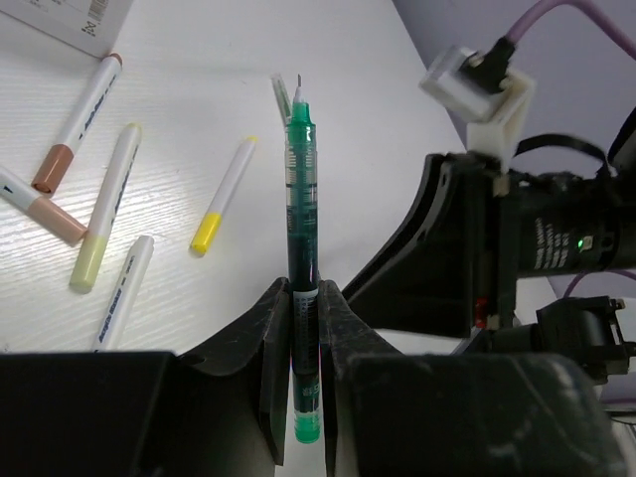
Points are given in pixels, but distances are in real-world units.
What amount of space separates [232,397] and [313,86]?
0.443 m

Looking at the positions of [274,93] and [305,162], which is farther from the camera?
[274,93]

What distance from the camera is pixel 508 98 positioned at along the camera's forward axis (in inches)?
7.58

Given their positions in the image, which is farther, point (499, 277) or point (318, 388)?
point (499, 277)

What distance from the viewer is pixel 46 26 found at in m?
0.259

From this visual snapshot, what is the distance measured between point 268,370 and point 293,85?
39.6 centimetres

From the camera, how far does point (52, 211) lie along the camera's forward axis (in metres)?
0.224

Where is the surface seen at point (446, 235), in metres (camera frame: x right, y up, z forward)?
(0.068, 0.005, 0.209)

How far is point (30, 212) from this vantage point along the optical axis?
221 mm

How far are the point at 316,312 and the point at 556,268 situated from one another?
15.8 cm

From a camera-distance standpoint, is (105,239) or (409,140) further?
(409,140)

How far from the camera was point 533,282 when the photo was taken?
2.167ft

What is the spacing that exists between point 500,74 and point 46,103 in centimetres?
27.3

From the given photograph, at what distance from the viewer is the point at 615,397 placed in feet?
2.172

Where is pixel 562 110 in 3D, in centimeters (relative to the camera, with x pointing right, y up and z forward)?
(39.2, 21.6, 62.3)

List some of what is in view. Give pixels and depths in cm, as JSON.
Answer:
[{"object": "brown-ended marker", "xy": [79, 124], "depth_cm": 25.1}, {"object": "green pen", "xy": [300, 199], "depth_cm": 11.7}, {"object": "white marker", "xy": [124, 293], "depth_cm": 23.5}, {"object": "yellow cap", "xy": [206, 234], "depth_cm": 28.4}, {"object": "pale yellow marker", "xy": [107, 219], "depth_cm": 24.3}]

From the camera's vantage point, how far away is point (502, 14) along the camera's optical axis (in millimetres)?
642

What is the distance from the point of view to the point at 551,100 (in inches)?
24.78
